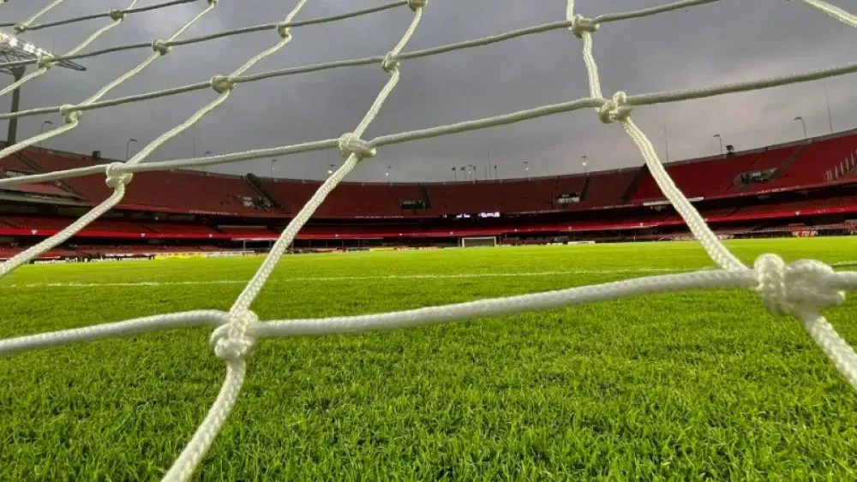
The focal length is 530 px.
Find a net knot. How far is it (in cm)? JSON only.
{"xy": [795, 285], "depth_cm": 10.0}
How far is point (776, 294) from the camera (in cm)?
10.1
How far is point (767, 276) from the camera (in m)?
0.102
